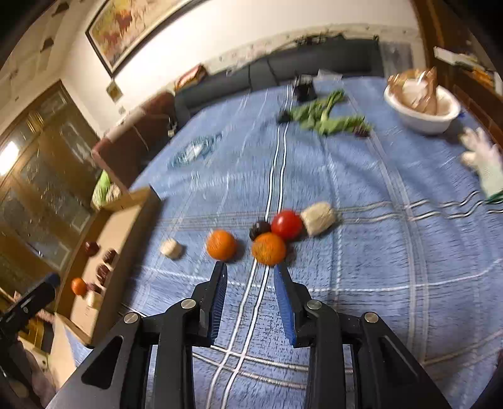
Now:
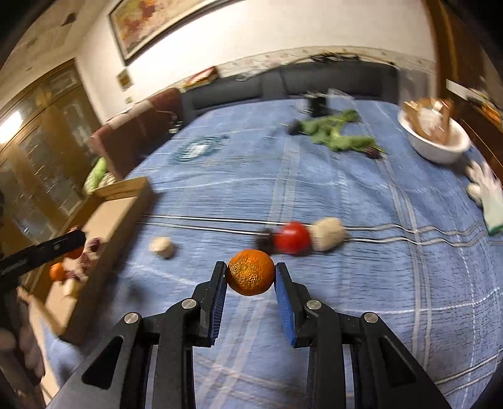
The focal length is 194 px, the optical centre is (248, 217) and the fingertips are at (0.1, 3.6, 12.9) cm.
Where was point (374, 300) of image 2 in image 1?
[368, 278]
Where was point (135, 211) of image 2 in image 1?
[143, 219]
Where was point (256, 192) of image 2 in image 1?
[251, 185]
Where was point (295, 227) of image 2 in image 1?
[289, 215]
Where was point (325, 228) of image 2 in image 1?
[317, 213]
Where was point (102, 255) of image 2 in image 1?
[117, 266]
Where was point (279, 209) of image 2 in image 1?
[274, 199]
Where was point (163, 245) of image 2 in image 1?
[171, 247]
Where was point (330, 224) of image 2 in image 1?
[322, 209]
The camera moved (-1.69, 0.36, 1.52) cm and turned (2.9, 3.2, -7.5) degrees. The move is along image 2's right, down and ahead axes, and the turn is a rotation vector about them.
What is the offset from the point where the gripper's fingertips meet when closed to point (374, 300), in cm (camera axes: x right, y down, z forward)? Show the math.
Match in image 1: (368, 278)
Lens distortion: too large to triangulate
Depth: about 12.5 cm
Right of the camera: about 10.5 cm
Down from the camera: about 7.0 cm
From the fingertips = (right, down, depth) - fingertips = (10.5, 7.0, 12.5) - (0.1, 3.6, 12.9) = (10.4, 3.4, -0.4) cm
Between the fingers? no
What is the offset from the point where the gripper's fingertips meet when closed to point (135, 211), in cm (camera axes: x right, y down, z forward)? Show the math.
Match in image 1: (143, 219)
Lens distortion: too large to triangulate
Depth: about 27.7 cm
Right of the camera: about -18.3 cm
Down from the camera: about -0.9 cm
From the fingertips = (right, down, depth) - fingertips = (-18.3, -0.9, 27.7) - (0.1, 3.6, 12.9) = (-18.4, -4.5, 14.8) cm
Between the fingers? no
